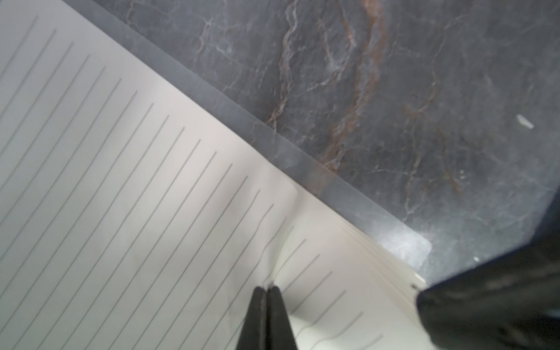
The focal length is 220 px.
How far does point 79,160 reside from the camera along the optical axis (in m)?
0.092

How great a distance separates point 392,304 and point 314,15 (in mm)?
126

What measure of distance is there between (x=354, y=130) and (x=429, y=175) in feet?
0.130

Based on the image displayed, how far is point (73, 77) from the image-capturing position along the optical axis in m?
0.091

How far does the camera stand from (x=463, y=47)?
10.5cm

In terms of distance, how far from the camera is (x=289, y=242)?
0.326 ft

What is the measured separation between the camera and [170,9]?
9.4 cm

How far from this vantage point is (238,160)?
97mm

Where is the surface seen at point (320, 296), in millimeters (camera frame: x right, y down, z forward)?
(17, 50, 101)

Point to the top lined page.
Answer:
(123, 191)

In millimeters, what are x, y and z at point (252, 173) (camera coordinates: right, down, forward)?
(-12, -1, 97)

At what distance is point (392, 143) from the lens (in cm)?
10.4

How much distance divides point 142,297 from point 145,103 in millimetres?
80

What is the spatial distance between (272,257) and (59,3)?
140 mm

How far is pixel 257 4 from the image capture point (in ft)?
0.318
